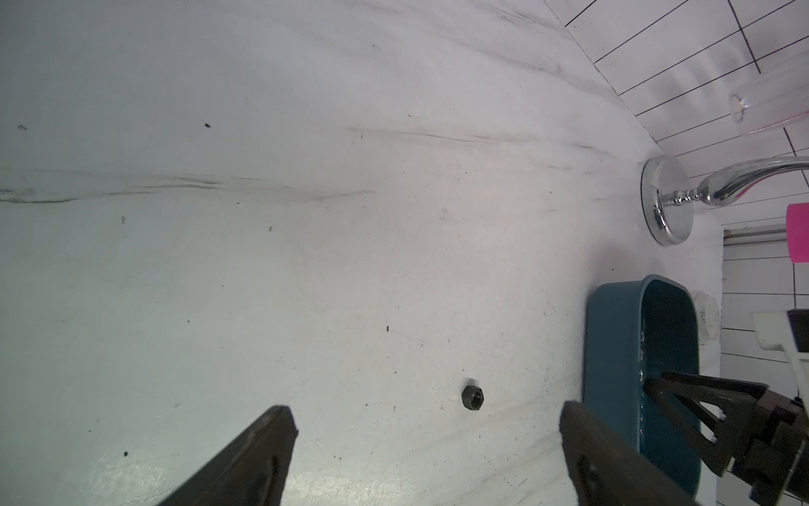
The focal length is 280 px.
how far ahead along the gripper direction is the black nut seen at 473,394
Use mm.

114 mm

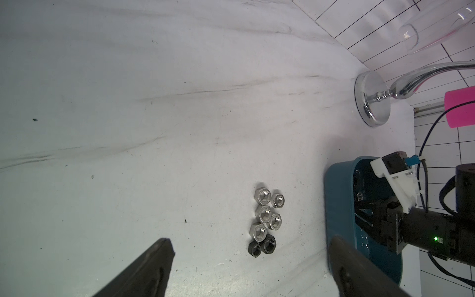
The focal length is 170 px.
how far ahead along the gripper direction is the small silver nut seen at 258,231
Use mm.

118 mm

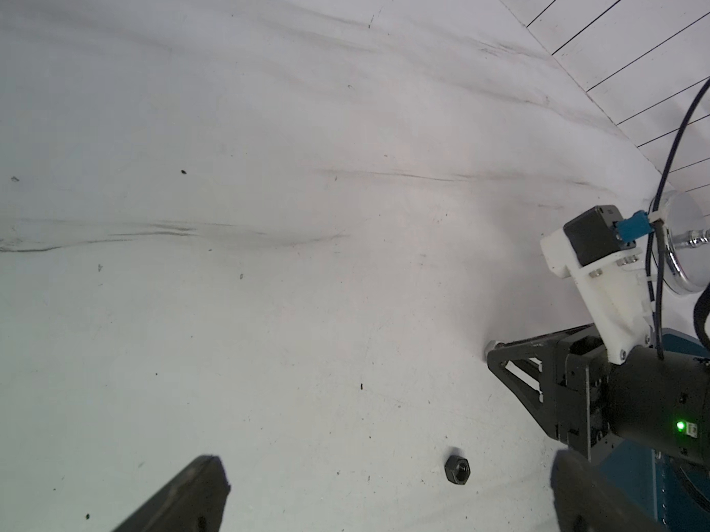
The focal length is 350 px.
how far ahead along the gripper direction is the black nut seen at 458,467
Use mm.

119 mm

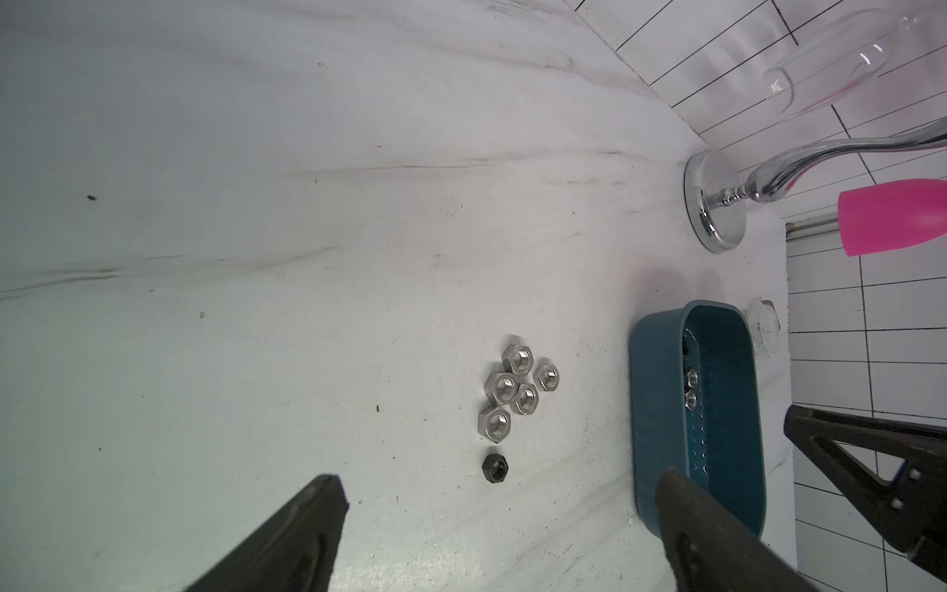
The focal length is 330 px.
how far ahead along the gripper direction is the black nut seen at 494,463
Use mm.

117 mm

